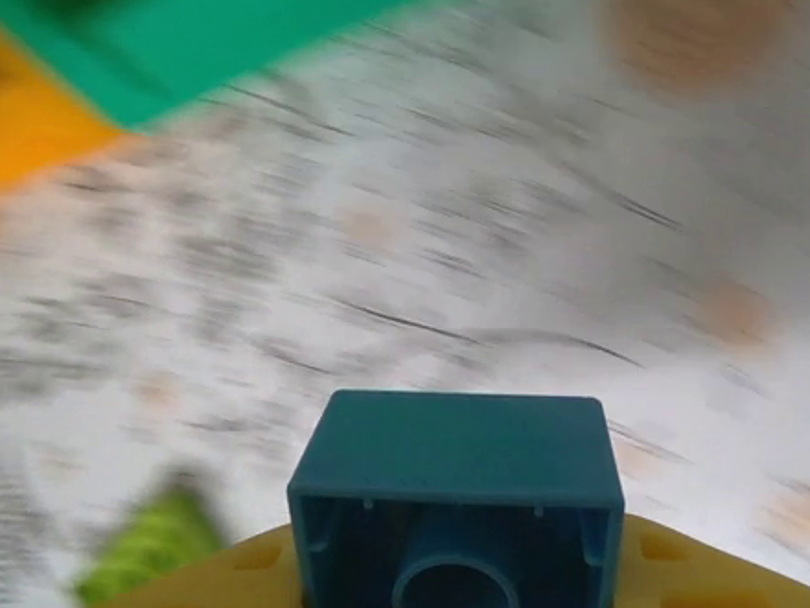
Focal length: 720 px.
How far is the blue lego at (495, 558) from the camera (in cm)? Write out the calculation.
True size ≈ 3.1 cm
Edge pixels: (299, 558), (617, 558)
Size in the image = 617 - 299 = 318 px
Distance from the camera = focal length * true size / size in the image = 720 * 3.1 / 318 = 7.0 cm
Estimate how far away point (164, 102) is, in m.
0.17
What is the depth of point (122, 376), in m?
0.24
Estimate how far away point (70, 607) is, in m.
0.27
